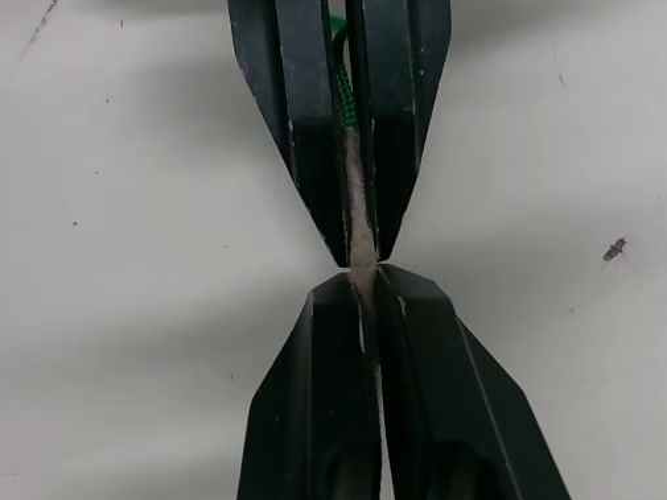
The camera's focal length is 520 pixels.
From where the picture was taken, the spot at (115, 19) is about 0.12 m away.
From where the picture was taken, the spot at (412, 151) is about 0.09 m away.
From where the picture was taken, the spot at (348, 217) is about 0.09 m away.
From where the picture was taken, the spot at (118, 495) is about 0.11 m away.
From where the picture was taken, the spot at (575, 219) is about 0.12 m away.
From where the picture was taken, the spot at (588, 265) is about 0.12 m away.
